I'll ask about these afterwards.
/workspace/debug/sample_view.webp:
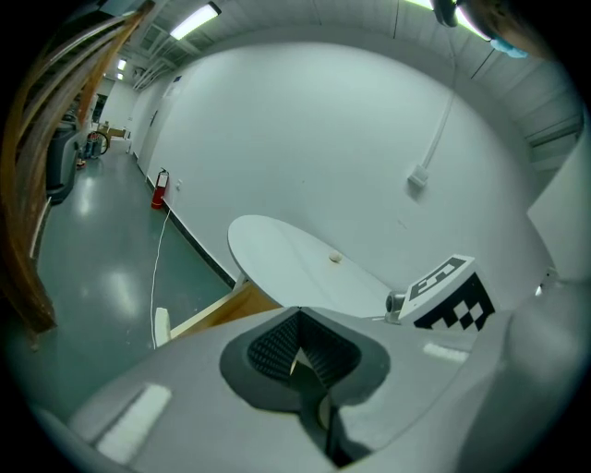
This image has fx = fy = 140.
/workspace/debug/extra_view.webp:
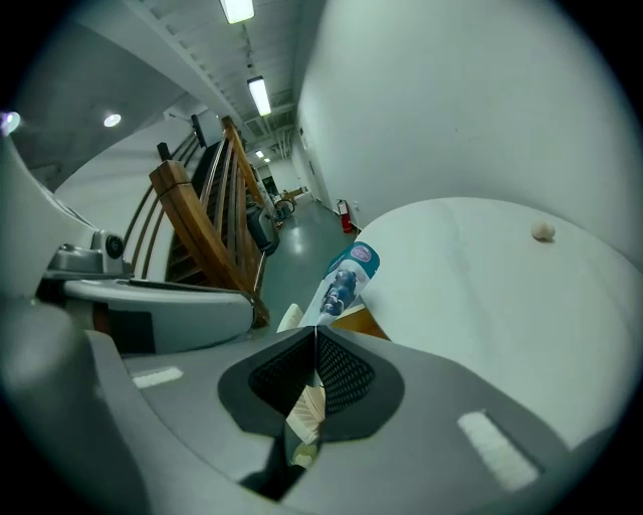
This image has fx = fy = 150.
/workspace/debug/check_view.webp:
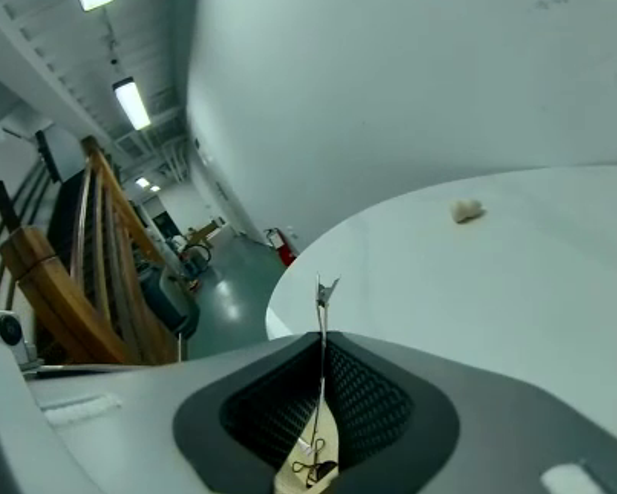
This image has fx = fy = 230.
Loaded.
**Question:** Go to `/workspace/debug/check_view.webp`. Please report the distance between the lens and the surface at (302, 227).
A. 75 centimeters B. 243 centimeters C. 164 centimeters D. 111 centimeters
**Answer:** C

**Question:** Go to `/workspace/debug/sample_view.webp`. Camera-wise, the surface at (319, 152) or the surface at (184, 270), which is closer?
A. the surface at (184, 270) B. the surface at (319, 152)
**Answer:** B

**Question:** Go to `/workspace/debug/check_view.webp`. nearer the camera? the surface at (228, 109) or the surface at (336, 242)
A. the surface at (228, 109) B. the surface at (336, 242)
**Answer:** B

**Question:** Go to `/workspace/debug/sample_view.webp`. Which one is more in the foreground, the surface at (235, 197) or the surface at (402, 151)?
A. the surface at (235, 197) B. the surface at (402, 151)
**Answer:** B

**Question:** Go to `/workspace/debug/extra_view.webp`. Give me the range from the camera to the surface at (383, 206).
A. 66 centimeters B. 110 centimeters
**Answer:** B

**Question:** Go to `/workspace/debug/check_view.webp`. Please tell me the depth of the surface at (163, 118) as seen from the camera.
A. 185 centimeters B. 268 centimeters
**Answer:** B

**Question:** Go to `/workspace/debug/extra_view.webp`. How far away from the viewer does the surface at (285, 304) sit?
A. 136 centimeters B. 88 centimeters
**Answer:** A

